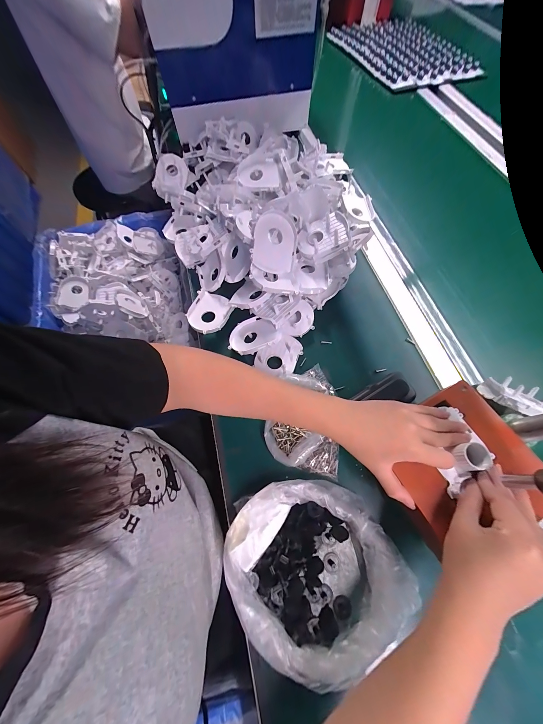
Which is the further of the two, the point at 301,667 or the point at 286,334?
the point at 286,334

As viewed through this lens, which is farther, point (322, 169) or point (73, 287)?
point (73, 287)

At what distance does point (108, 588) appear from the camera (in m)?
0.18

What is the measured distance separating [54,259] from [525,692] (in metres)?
1.08

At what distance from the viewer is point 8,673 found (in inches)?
4.90

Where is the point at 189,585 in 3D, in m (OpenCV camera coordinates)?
(-0.078, 0.212, 0.238)

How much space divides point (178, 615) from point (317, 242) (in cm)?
46.4

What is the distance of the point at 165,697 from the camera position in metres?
0.17

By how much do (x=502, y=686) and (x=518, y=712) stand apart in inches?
0.82

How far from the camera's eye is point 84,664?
16.0 cm

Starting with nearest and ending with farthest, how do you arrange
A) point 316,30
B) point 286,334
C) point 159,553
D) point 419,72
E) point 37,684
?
point 37,684 → point 159,553 → point 286,334 → point 316,30 → point 419,72

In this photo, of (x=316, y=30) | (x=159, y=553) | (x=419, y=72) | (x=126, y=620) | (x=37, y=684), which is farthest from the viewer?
(x=419, y=72)

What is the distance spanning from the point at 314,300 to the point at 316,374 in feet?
0.41

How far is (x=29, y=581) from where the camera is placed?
14.1 cm

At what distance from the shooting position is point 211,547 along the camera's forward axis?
33.7cm

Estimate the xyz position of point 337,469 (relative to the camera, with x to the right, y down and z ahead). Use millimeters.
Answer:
(88, 145, 337)

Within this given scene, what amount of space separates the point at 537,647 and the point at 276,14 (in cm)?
96.4

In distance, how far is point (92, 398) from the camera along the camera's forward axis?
0.718 ft

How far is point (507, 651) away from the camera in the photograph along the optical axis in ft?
0.87

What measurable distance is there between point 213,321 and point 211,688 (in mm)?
549

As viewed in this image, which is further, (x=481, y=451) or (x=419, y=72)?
(x=419, y=72)

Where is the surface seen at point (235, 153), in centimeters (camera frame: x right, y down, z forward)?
(-7.3, -42.3, 50.9)

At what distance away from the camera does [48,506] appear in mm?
161
